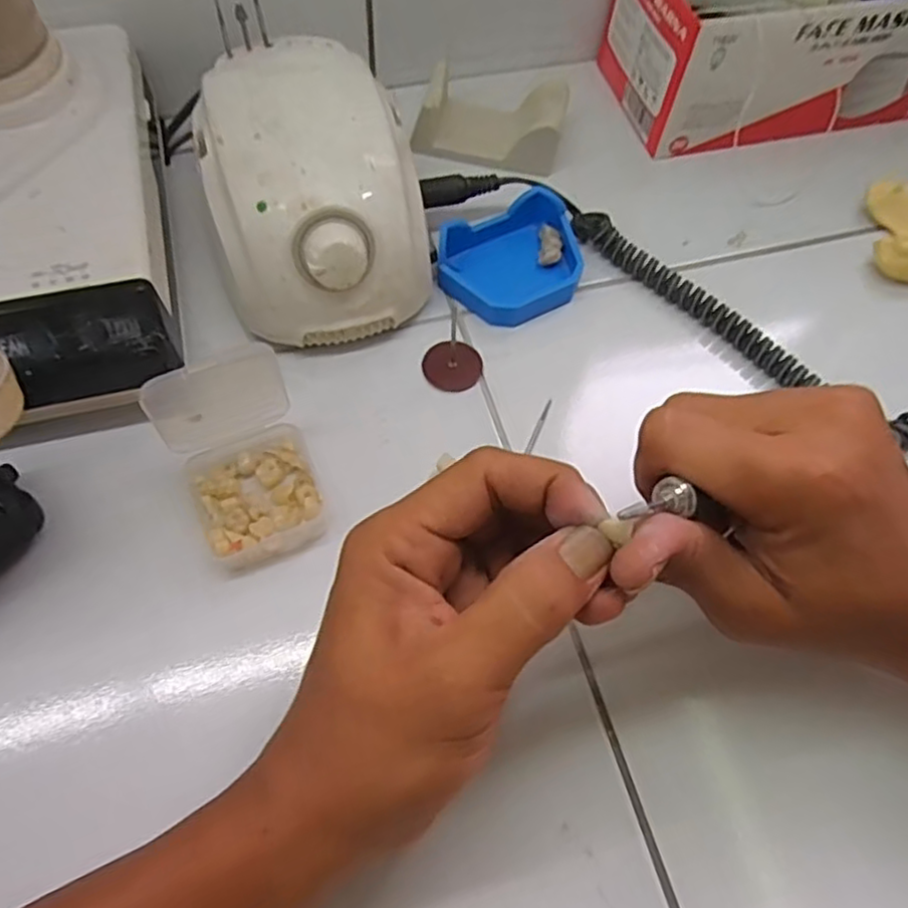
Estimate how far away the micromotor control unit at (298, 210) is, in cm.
35.1
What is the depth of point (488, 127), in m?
0.41
